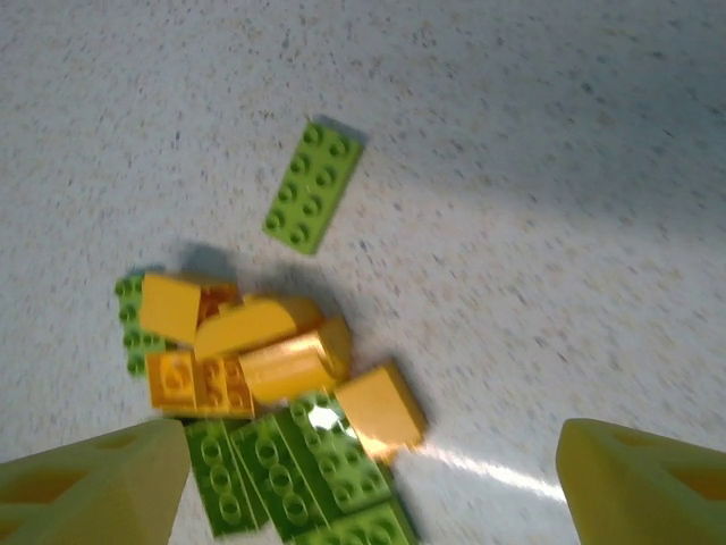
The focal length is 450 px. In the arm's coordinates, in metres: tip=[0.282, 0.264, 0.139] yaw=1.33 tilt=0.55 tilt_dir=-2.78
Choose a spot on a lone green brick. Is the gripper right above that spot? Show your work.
Lone green brick: at (312, 185)
Spot straight below the gripper: (457, 342)
Offset right in the picture ~ -0.071 m
Offset up in the picture ~ 0.079 m
Picture right, in the arm's axes = (cos(yaw), sin(yaw)) = (cos(1.33), sin(1.33)) = (0.238, 0.971)
Picture up, in the arm's axes = (-sin(yaw), cos(yaw)) = (-0.971, 0.238)
Move = offset right * picture right + offset up * picture up = -0.071 * (0.238, 0.971) + 0.079 * (-0.971, 0.238) = (-0.094, -0.050) m
Target = tip + move = (0.282, 0.264) + (-0.094, -0.050) = (0.188, 0.214) m
Distance to move = sqrt((-0.094)**2 + (-0.050)**2) = 0.106 m
Lined up (within 0.02 m)? 0.106 >= 0.02, so no
